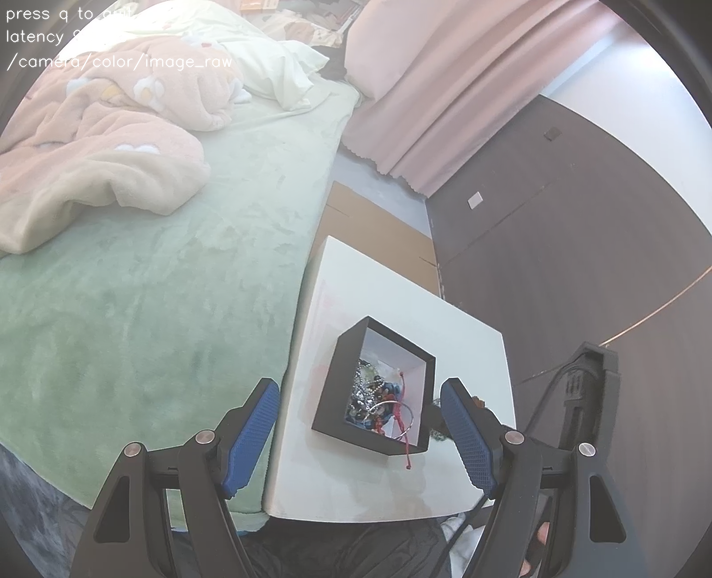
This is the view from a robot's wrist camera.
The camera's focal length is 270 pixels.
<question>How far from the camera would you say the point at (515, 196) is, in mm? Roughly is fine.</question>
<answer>1069 mm</answer>
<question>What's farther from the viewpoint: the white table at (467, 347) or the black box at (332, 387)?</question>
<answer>The white table</answer>
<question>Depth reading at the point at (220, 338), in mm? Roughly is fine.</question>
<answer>237 mm</answer>
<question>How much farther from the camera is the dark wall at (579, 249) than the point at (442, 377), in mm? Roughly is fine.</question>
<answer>331 mm</answer>
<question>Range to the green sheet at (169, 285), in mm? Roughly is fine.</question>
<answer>225 mm</answer>
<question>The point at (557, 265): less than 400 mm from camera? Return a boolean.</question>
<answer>False</answer>
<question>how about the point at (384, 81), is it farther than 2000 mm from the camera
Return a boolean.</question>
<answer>False</answer>
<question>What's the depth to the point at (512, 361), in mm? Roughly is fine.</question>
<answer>845 mm</answer>
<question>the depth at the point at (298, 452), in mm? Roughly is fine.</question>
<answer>226 mm</answer>
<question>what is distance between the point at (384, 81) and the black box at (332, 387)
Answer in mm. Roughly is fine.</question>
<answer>1460 mm</answer>
